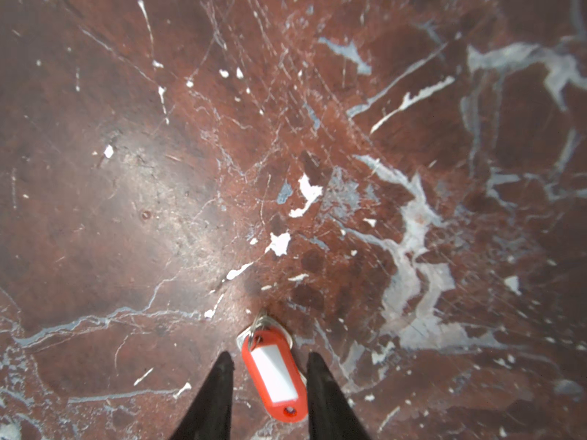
Query: Find the distance between pixel [460, 278] and the camera. Use centimeters.
Result: about 11.0 centimeters
Query: From the camera, how far is the red-tagged key seen at [276, 375], in centimeters?
Result: about 11.1 centimeters
Query: Would you say pixel [46, 36] is behind pixel [102, 320], depth-wise, from the camera's view? Reply YES or NO.
Result: NO
